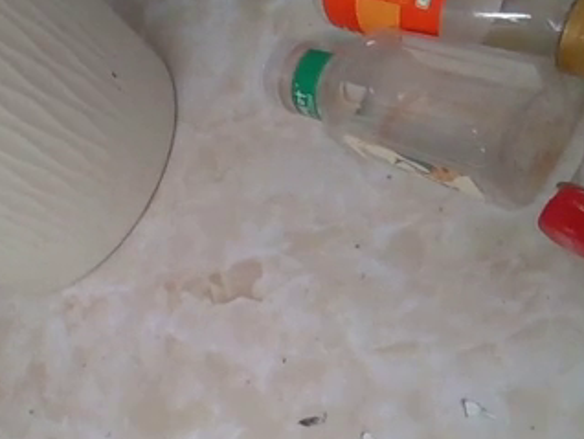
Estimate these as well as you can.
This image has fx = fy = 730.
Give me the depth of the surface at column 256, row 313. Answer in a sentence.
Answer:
From the lens, the surface at column 256, row 313 is about 41.4 cm away.
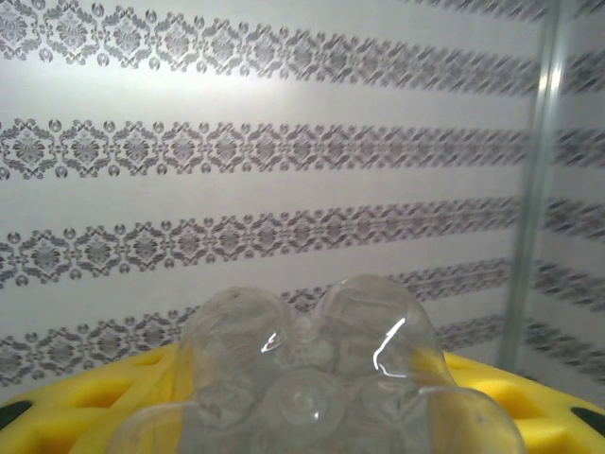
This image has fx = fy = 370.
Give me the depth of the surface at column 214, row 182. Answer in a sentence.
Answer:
From the lens, the surface at column 214, row 182 is about 53.6 cm away.
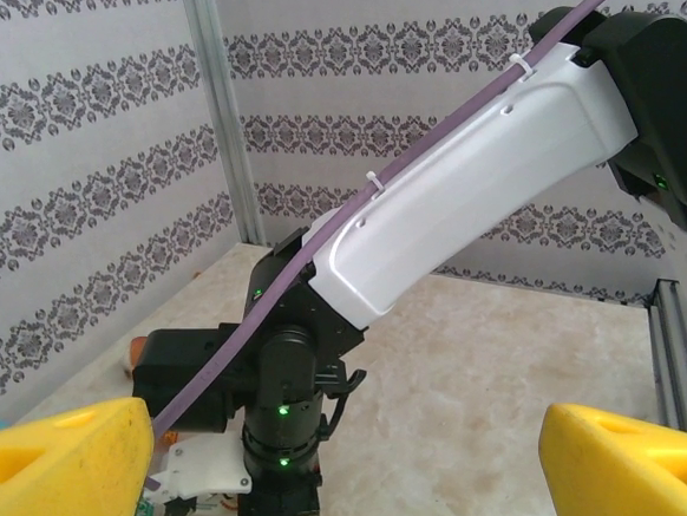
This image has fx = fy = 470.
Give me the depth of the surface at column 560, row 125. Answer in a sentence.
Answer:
From the lens, the surface at column 560, row 125 is about 22.3 cm away.
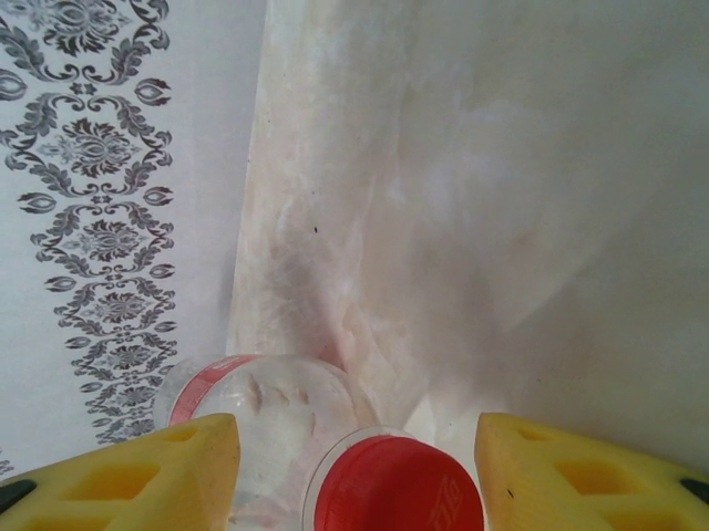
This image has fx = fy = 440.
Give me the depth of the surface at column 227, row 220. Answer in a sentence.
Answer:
From the lens, the surface at column 227, row 220 is about 27.2 cm away.
